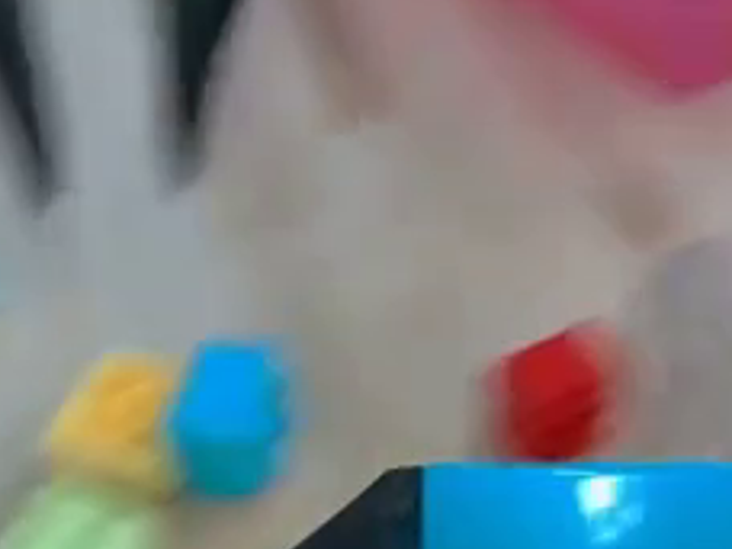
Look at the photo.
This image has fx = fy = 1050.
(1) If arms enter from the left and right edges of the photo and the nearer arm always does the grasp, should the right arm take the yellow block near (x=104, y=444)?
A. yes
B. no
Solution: B. no
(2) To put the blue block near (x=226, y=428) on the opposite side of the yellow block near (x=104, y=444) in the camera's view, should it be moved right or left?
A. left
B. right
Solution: A. left
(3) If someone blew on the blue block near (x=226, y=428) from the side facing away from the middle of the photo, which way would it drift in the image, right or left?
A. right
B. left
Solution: A. right
